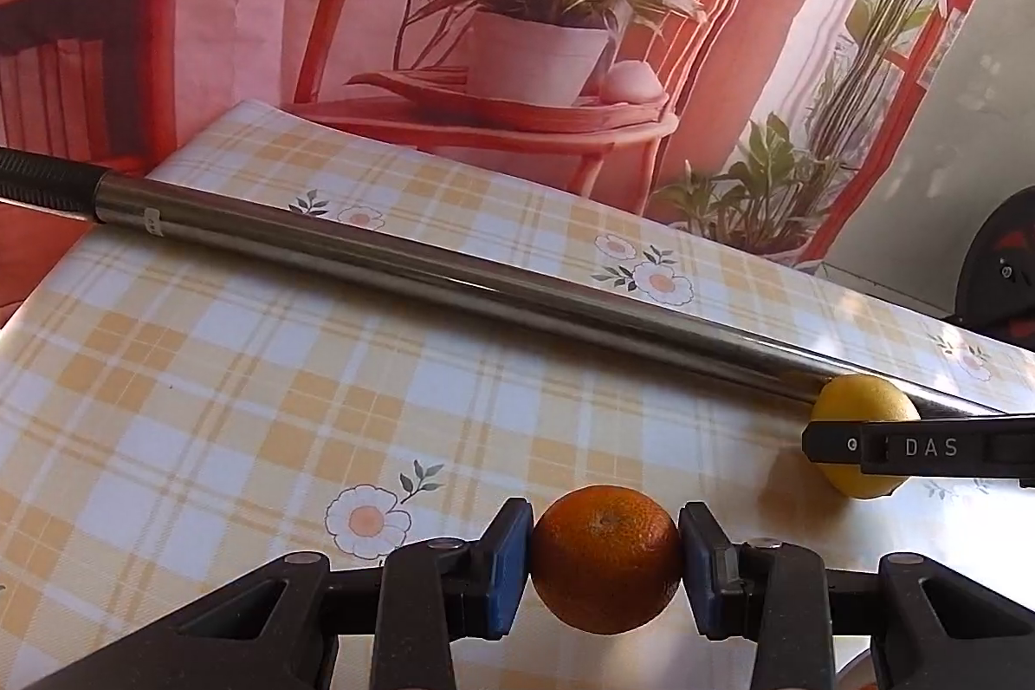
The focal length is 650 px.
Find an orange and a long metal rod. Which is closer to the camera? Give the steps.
Orange: pixel (602, 551), depth ≈ 12.6 cm
Long metal rod: pixel (385, 261), depth ≈ 29.0 cm
Compare the depths: 12.6 < 29.0
Answer: orange
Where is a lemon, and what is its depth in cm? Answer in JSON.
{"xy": [857, 394], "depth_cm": 28.9}
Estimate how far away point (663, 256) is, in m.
0.41
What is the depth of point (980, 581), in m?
0.29
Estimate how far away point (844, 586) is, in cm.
9.5
